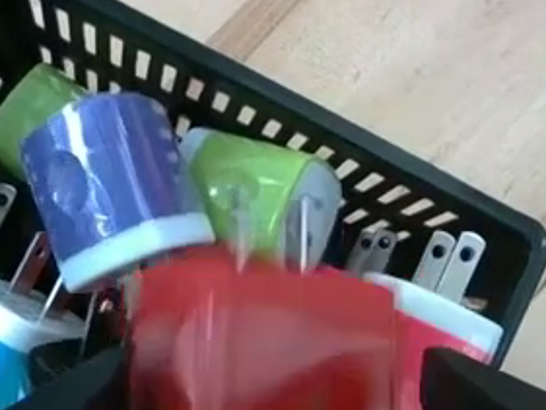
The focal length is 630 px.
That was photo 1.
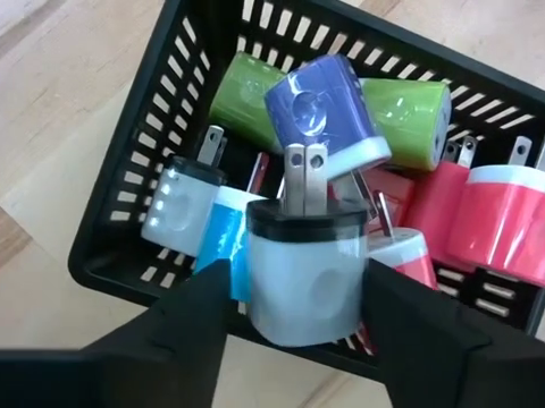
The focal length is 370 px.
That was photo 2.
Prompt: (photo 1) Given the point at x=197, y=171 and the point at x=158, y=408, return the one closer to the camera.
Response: Pretty sure it's the point at x=158, y=408.

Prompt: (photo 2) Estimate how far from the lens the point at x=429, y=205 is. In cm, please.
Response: The camera is 13.9 cm from the point at x=429, y=205.

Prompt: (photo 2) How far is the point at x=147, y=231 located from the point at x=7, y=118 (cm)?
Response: About 8.7 cm.

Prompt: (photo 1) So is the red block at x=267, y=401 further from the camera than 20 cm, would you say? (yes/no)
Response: no

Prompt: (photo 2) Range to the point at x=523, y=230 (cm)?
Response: It's 11.5 cm away.

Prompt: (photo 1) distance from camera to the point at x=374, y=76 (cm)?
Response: About 20.4 cm from the camera.

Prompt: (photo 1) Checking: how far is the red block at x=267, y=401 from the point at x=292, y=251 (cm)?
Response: They're about 5.3 cm apart.

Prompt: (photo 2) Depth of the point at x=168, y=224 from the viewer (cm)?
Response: It's 13.5 cm away.

